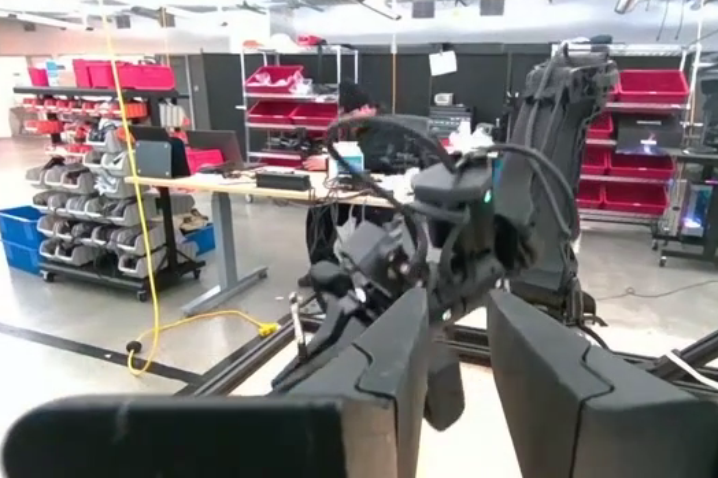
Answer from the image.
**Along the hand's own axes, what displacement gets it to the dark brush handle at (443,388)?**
Right 0.5 cm, down 13.3 cm, forward 13.7 cm

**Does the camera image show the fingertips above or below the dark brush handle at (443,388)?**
Above

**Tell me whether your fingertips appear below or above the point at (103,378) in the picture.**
Above

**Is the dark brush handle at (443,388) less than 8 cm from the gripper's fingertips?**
No

